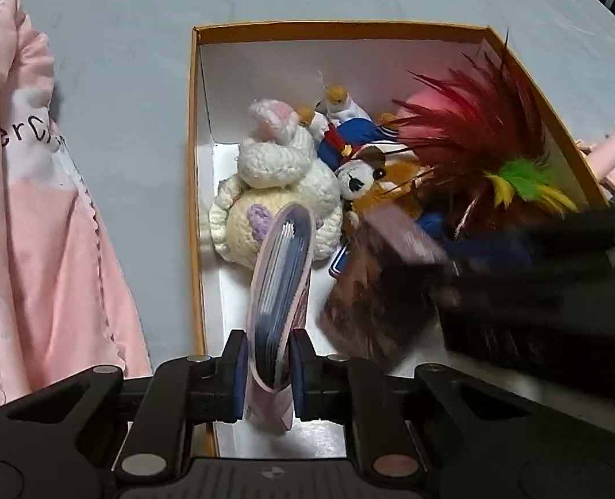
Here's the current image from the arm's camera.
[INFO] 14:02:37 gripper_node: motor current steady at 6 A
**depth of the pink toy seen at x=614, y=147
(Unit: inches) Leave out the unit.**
13.6

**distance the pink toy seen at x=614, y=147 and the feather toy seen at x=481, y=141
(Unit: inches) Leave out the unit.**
9.1

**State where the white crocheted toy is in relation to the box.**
The white crocheted toy is inside the box.

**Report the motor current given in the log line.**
6 A

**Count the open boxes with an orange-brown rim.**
One

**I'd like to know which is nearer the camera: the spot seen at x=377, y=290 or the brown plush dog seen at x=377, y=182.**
spot seen at x=377, y=290

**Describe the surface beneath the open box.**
A plain grey surface

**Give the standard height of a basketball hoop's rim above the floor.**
10 feet (about 3.05 m)

